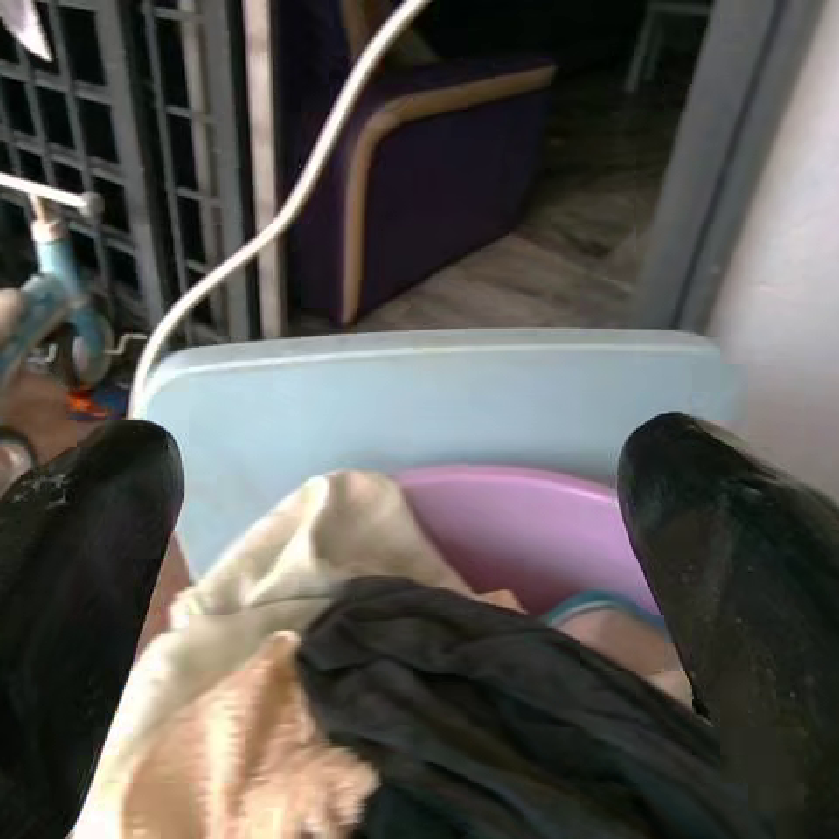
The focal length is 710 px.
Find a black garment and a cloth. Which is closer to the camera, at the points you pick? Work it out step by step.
Black garment: pixel (499, 726), depth: about 27.4 cm
Cloth: pixel (242, 764), depth: about 24.6 cm
Compare the depths: 24.6 < 27.4
Closer: cloth
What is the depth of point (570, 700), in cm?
28.4
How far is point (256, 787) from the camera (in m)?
0.239
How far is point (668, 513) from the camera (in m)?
0.088
